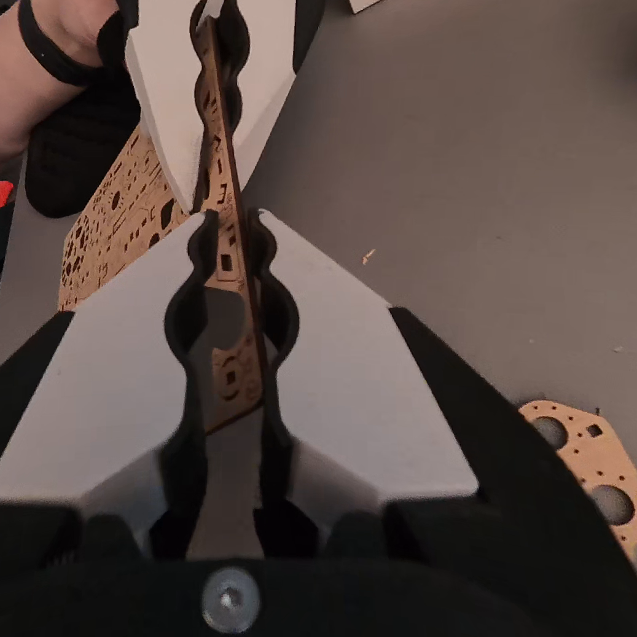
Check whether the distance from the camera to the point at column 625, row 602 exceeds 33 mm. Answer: yes
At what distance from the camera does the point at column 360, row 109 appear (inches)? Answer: roughly 9.7 in
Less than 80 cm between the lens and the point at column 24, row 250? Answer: yes
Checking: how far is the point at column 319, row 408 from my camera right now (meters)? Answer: roughly 0.079 m
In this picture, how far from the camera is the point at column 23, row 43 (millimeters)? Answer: roughly 268 mm
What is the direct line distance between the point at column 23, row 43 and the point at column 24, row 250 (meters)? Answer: roughly 0.137 m
